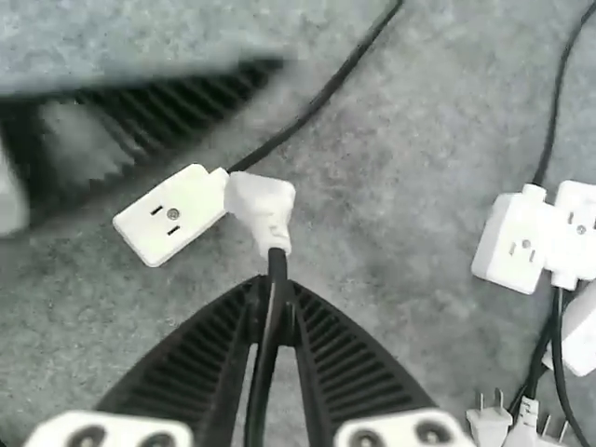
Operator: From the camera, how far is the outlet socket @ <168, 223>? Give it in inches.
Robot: 7.7 in
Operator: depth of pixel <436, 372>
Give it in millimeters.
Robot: 243 mm
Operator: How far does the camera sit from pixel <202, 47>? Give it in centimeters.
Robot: 20.8 cm
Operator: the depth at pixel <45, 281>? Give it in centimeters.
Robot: 21.0 cm
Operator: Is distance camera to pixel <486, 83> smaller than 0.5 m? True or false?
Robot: true
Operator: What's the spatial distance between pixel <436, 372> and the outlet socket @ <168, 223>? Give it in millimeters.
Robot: 170 mm
